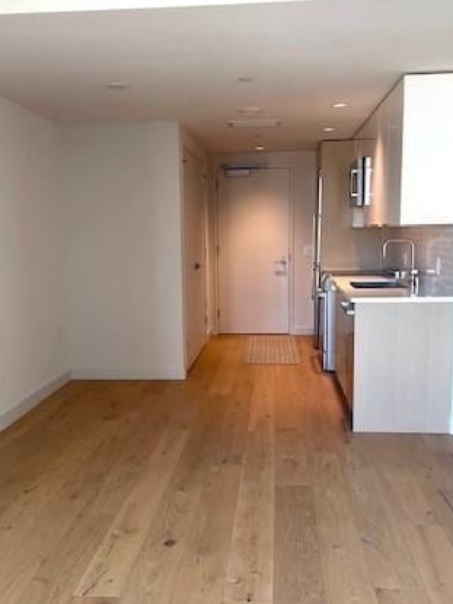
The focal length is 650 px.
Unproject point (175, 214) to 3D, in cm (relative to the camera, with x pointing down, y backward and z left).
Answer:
(-79, -595, 46)

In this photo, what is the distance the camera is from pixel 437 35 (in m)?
3.38

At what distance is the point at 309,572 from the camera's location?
8.44ft

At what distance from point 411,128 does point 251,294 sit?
456 cm

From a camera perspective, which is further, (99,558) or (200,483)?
(200,483)

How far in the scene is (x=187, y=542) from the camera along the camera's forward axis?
2842 mm

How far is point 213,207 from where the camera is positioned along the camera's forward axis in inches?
335

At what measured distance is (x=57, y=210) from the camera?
19.1ft

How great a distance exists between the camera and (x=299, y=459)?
389 centimetres

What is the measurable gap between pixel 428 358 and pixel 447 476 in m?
0.95

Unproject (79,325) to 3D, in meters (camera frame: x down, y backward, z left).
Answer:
(0.22, -6.06, 1.38)

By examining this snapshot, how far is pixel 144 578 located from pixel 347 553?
861 millimetres

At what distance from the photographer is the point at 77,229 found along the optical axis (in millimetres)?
6005

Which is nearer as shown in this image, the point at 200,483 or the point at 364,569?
the point at 364,569

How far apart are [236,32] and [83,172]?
10.1ft

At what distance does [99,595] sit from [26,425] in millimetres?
2412

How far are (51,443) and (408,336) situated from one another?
8.09 ft

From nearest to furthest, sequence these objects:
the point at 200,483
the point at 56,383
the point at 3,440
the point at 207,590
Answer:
the point at 207,590, the point at 200,483, the point at 3,440, the point at 56,383

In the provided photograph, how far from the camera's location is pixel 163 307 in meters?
5.99

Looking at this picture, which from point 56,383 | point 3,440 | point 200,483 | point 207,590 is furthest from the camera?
point 56,383

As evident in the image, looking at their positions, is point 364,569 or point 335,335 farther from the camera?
point 335,335

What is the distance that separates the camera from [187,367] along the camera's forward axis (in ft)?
20.6

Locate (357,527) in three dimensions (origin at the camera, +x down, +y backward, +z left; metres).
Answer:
(1.05, -2.97, -0.61)
